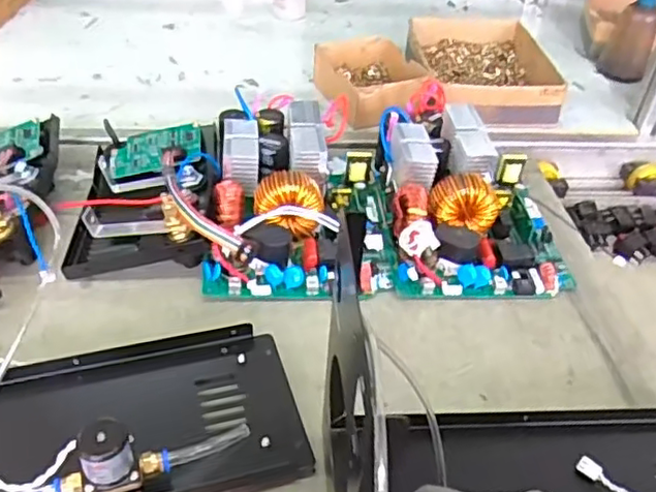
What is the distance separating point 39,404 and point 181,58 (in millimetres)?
593

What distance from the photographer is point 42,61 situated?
0.872 meters

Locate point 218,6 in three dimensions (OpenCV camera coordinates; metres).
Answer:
(-0.178, -0.388, 1.057)

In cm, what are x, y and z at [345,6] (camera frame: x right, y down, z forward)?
(2.9, -39.8, 108.6)

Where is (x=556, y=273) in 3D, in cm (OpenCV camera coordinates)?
(20.4, 2.4, 58.1)

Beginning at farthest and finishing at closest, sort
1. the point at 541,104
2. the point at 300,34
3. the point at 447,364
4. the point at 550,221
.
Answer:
the point at 300,34 → the point at 541,104 → the point at 550,221 → the point at 447,364

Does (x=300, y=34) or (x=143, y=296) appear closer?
(x=143, y=296)

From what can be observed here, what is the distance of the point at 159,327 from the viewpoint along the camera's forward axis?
52.6 centimetres

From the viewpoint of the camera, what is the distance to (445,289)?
0.578m

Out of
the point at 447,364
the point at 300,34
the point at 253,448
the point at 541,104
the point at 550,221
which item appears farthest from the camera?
the point at 300,34

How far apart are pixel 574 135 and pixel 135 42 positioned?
614 mm

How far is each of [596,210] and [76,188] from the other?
0.587 metres

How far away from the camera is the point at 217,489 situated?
1.387 ft

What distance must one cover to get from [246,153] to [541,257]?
0.301 metres

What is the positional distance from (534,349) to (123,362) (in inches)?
12.89

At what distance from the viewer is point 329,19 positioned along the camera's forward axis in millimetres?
1046

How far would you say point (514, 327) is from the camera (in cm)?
56.0

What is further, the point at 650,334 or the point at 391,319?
the point at 650,334

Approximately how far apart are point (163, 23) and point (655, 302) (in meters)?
0.773

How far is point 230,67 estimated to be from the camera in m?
0.889

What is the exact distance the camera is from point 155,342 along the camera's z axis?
0.496 metres

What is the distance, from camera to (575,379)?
51.7 cm

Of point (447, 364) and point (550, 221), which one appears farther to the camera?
point (550, 221)
